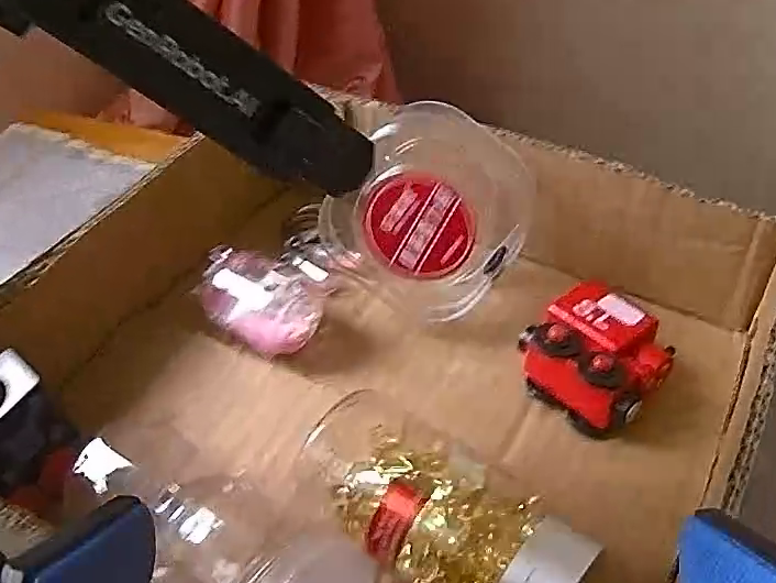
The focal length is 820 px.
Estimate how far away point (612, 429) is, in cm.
30.6
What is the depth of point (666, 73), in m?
0.832
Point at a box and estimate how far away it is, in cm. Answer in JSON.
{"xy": [109, 321], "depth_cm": 32.5}
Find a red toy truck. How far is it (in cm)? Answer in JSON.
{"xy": [591, 361], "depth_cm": 29.4}
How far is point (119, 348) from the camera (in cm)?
32.6
